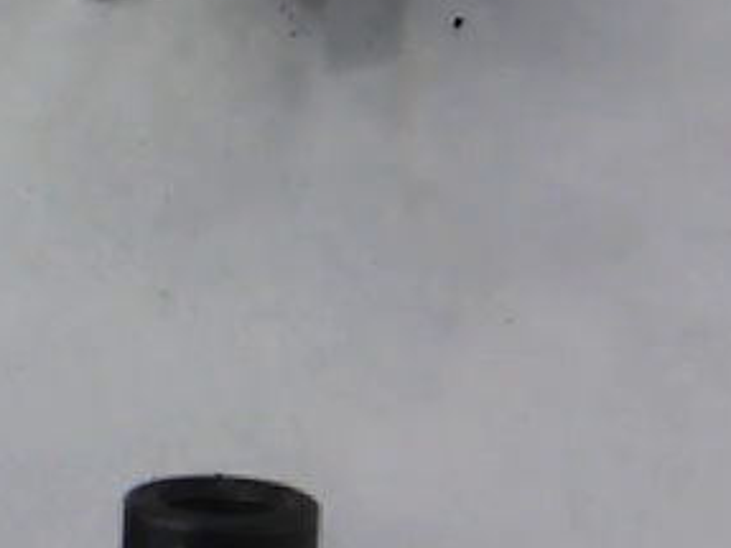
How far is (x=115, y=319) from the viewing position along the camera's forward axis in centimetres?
33.3

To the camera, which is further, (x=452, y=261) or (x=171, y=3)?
(x=171, y=3)

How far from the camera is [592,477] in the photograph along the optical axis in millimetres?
296

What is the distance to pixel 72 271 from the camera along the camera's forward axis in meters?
0.34

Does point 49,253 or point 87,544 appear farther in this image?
point 49,253

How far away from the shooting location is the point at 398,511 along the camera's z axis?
0.30 m

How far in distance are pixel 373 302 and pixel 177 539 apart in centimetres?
22.5

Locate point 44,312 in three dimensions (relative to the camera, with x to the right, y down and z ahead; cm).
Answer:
(-8.9, 1.1, 33.7)

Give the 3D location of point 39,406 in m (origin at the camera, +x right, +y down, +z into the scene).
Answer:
(-0.087, 0.036, 0.325)

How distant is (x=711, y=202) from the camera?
1.060 ft

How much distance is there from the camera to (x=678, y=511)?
0.29m

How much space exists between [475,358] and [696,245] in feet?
0.20

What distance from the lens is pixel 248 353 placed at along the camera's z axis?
323 millimetres

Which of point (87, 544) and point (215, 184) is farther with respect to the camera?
point (215, 184)

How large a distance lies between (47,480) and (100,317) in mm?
47

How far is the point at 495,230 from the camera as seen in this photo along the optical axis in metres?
0.33

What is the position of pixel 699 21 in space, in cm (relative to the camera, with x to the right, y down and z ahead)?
(8.7, -6.7, 34.7)

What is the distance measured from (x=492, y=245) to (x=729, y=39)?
8.3 centimetres

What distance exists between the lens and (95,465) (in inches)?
12.39

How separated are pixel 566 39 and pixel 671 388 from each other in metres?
0.10

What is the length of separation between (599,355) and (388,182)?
73mm
